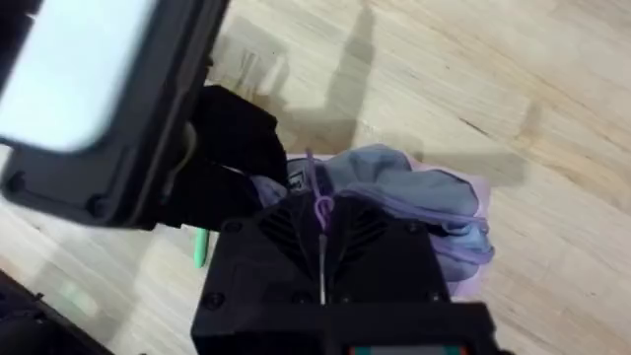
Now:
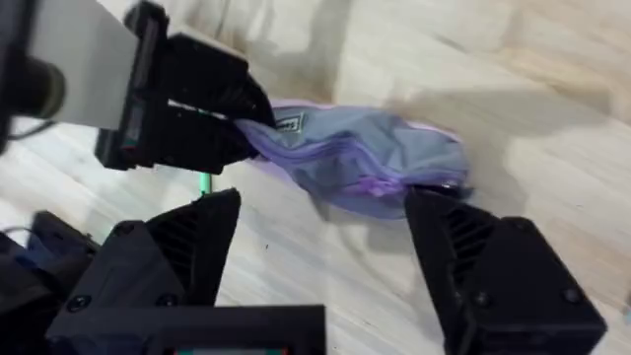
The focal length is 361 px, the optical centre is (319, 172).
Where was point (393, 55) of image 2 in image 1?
[416, 130]
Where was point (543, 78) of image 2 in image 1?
[558, 167]
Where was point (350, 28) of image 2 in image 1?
[375, 99]
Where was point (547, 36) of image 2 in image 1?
[562, 130]
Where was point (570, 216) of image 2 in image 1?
[583, 304]
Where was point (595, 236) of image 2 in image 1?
[608, 326]
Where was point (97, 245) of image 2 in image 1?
[49, 307]
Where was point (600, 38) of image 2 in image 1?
[608, 137]
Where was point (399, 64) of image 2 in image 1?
[422, 139]
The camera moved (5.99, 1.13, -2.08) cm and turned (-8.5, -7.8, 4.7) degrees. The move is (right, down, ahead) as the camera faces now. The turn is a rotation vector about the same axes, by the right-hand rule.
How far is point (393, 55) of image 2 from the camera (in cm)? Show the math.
Same point in image 1: (416, 130)
Lens distortion: small
Corrected for the turn = (416, 130) rotated by (8.5, 7.8, -4.7) degrees = (469, 60)
Disparity in x = 469 - 393 = 76 px
Pixels from centre = 469 - 319 = 150 px
Depth = (focal length * move right - pixels from centre * move ahead) / disparity = (361 * 5.99 - 150 * (-2.08)) / 76 = (2162.39 - (-312)) / 76 = 2474.39 / 76 = 32.6 cm
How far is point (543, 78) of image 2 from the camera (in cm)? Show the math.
Same point in image 1: (558, 167)
Lens distortion: small
Corrected for the turn = (558, 167) rotated by (8.5, 7.8, -4.7) degrees = (638, 85)
Disparity in x = 638 - 543 = 95 px
Pixels from centre = 638 - 319 = 319 px
Depth = (focal length * move right - pixels from centre * move ahead) / disparity = (361 * 5.99 - 319 * (-2.08)) / 95 = (2162.39 - (-663.52)) / 95 = 2825.91 / 95 = 29.7 cm
